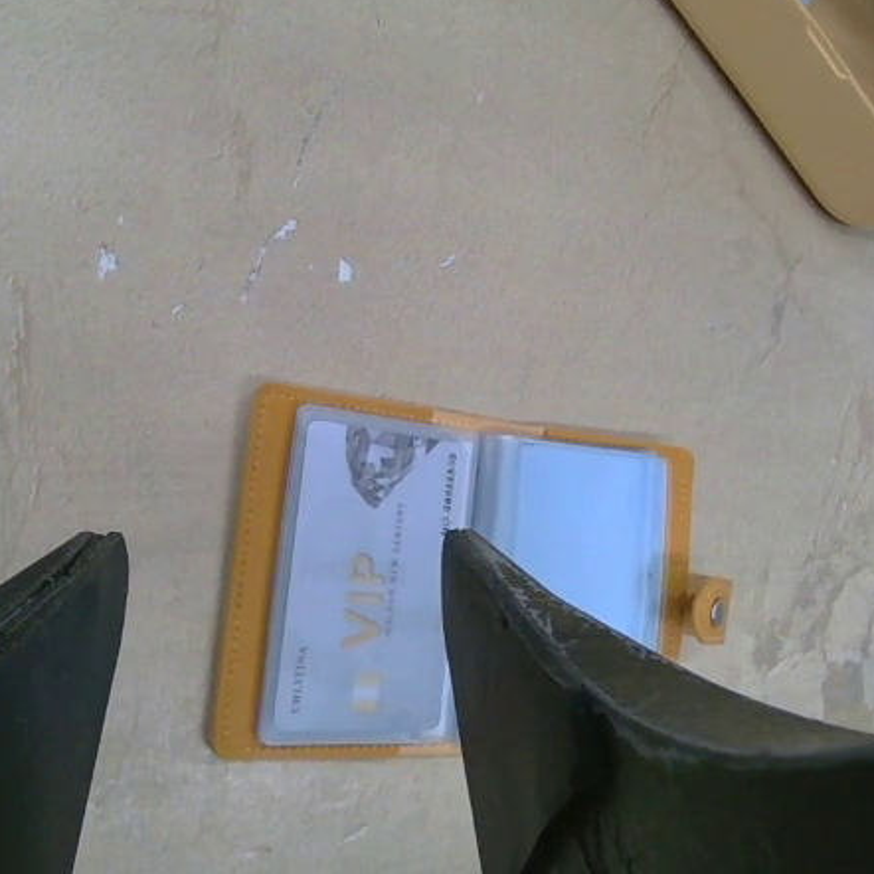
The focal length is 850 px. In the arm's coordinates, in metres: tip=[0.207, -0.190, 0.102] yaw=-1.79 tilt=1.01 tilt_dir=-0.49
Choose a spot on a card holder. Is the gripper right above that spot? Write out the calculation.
Card holder: at (372, 473)
Spot straight below the gripper: (161, 538)
Gap right in the picture ≈ 0.058 m
Gap up in the picture ≈ 0.018 m
Picture right, in the arm's axes = (cos(yaw), sin(yaw)) = (cos(-1.79), sin(-1.79)) = (-0.217, -0.976)
Picture up, in the arm's axes = (-sin(yaw), cos(yaw)) = (0.976, -0.217)
Move = gap right · picture right + gap up · picture up = 0.058 · (-0.217, -0.976) + 0.018 · (0.976, -0.217) = (0.005, -0.061) m
Goal = tip + move = (0.207, -0.190) + (0.005, -0.061) = (0.212, -0.251) m
Distance to move = √(0.005² + (-0.061)²) = 0.061 m
Lined up (within 0.02 m)? 0.061 ≥ 0.02, so no
